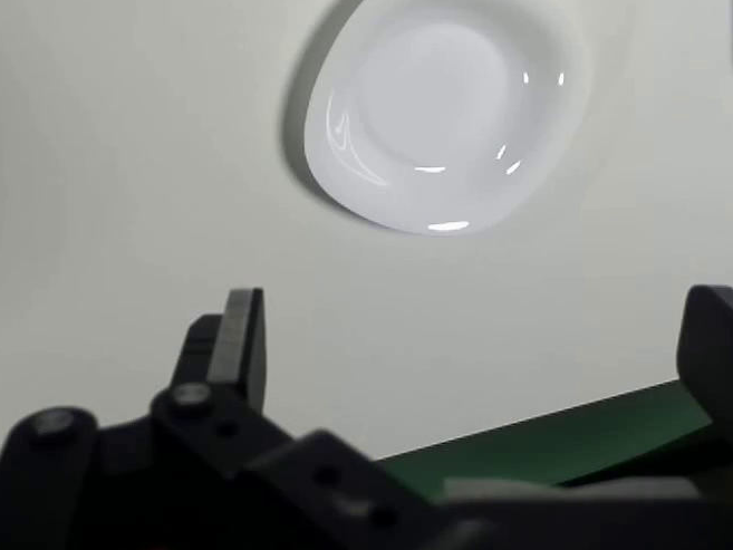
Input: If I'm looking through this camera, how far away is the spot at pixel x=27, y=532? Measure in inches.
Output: 3.4 inches.
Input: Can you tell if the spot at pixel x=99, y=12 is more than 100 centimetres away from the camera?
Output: No.
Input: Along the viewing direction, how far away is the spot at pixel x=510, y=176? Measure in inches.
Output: 25.8 inches.
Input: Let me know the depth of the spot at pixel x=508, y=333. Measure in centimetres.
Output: 77.4 centimetres.
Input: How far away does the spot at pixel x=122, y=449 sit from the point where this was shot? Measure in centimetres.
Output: 11.4 centimetres.
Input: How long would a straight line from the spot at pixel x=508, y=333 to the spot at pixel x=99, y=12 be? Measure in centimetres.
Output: 48.0 centimetres.
